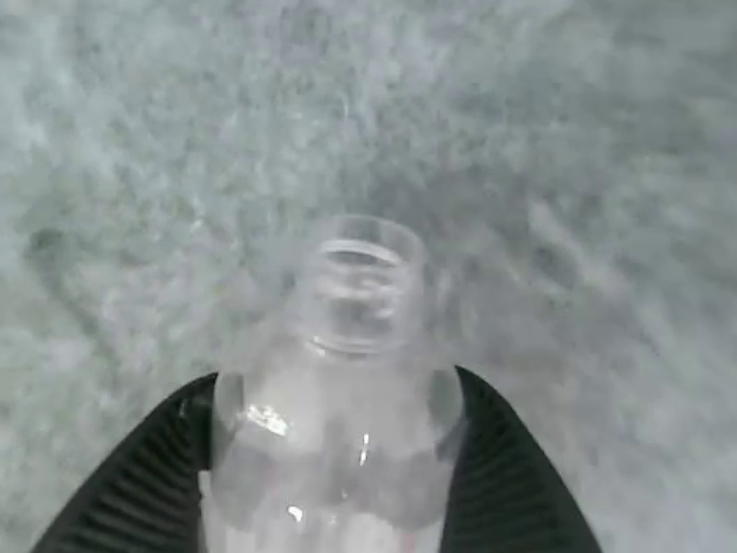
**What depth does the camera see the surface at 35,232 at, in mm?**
~137 mm

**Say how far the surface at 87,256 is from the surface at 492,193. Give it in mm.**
~88 mm

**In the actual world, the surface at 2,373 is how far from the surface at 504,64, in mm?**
~135 mm

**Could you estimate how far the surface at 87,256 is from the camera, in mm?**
~139 mm

